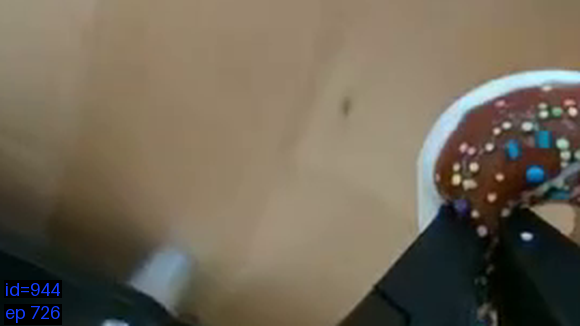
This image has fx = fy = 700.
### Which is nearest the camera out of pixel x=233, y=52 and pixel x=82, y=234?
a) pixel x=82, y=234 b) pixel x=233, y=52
b

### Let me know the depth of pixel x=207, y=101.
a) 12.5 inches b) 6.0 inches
b

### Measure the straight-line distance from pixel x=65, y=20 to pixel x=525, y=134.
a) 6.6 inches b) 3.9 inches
b

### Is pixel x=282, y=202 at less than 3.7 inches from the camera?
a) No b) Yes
a

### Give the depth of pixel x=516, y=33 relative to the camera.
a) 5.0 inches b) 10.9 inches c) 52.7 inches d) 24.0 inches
a

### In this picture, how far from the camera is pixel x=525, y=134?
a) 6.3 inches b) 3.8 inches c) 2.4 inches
b

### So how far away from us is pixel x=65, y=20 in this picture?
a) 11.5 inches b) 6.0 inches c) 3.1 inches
b

